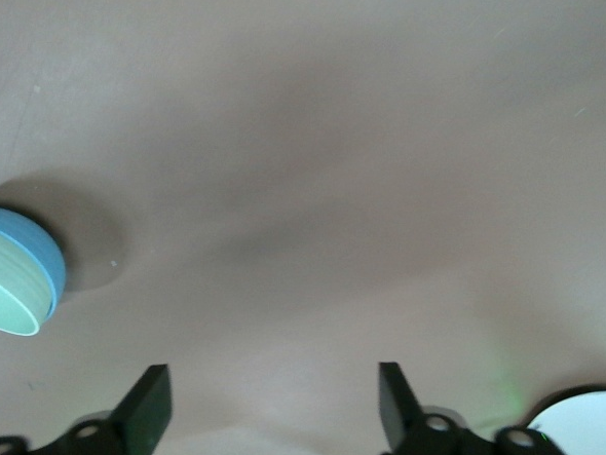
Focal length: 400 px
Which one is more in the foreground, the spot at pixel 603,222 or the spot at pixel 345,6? spot at pixel 345,6
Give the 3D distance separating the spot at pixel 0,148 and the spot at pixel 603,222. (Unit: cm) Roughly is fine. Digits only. 54
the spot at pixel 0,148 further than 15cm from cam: yep
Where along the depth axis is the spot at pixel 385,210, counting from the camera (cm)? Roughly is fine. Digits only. 35
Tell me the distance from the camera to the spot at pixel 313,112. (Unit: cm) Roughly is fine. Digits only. 31
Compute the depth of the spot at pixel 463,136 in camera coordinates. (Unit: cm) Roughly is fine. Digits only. 31
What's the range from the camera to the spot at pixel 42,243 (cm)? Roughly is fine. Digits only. 35
